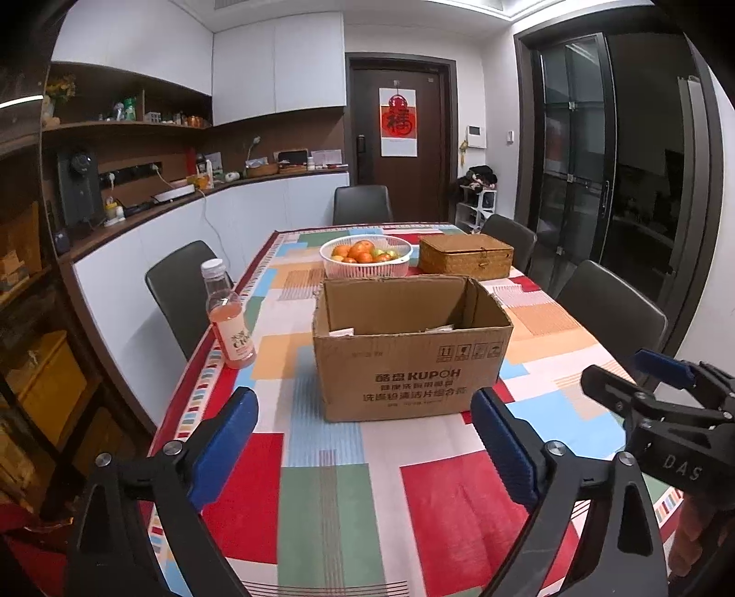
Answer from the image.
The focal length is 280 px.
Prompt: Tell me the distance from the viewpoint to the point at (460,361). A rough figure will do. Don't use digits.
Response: thirty-two centimetres

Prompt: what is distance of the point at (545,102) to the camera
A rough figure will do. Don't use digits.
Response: one hundred twenty-five centimetres

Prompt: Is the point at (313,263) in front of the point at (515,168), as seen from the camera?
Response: yes

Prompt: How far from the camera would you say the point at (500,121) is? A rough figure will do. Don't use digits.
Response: one hundred seventy-four centimetres

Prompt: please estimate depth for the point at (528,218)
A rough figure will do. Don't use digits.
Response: one hundred eighty-two centimetres

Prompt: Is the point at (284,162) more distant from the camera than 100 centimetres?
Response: yes

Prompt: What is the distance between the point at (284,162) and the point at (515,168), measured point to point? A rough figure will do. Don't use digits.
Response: one hundred eighty centimetres

